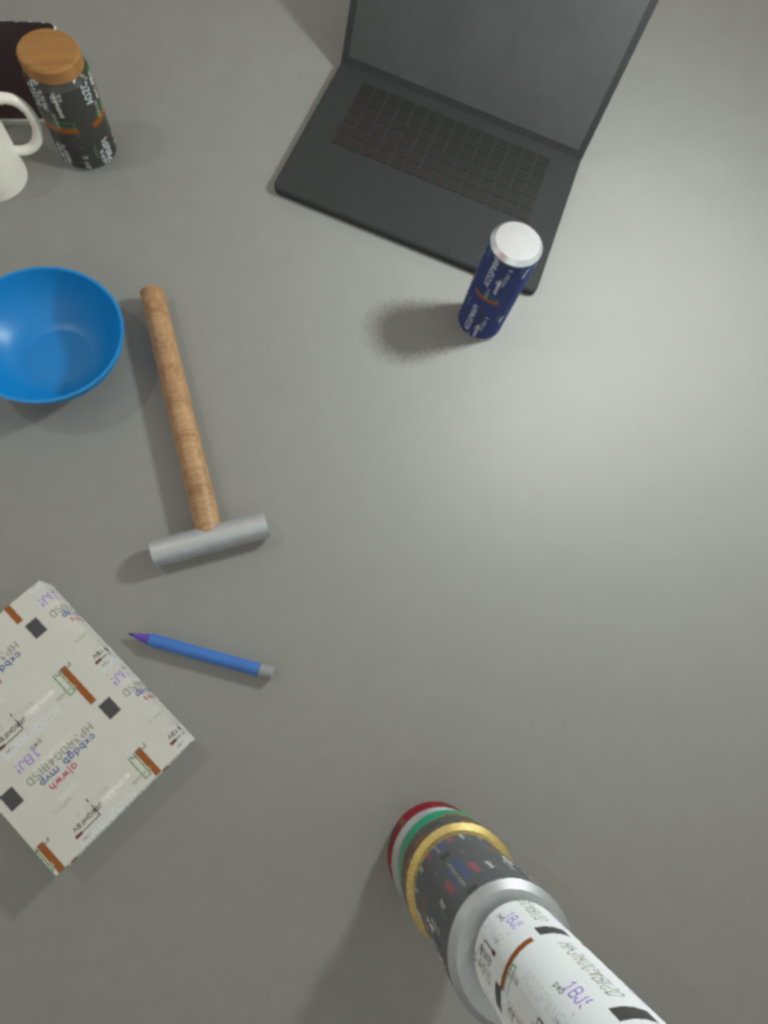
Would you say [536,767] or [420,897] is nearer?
[420,897]

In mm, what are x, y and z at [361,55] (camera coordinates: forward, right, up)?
(750, -29, 589)

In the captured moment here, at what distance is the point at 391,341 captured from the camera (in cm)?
67.0

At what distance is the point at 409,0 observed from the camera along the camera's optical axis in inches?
27.40

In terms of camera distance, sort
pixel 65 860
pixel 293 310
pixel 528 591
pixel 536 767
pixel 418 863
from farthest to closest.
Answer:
pixel 293 310 → pixel 528 591 → pixel 536 767 → pixel 65 860 → pixel 418 863

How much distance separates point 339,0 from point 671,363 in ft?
2.23

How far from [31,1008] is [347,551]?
0.45m

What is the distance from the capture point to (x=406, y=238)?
2.289ft

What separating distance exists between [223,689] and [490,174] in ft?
2.26

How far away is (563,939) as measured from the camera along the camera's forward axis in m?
0.28

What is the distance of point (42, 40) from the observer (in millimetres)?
579

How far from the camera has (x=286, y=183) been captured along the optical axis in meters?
0.70

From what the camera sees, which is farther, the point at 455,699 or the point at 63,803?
the point at 455,699

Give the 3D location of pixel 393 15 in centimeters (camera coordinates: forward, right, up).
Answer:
(71.1, 1.2, 60.7)

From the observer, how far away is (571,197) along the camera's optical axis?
2.509 ft

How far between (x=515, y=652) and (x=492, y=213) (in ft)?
1.75

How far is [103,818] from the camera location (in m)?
0.48
